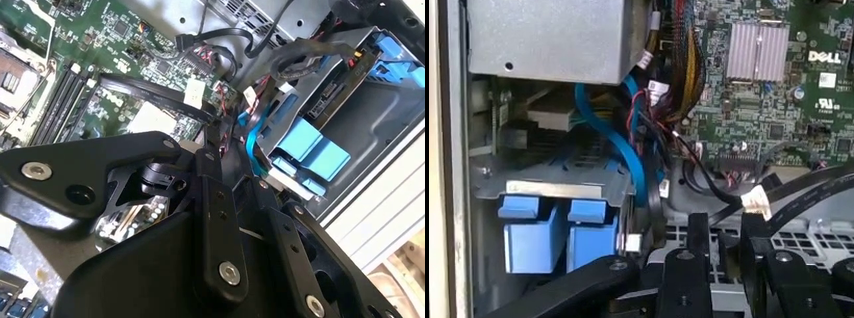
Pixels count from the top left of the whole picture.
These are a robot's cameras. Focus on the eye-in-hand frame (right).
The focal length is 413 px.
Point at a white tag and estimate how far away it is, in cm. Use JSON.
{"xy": [755, 204], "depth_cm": 21.5}
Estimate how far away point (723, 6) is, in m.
0.31
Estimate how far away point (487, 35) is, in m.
0.17
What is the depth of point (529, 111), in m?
0.23
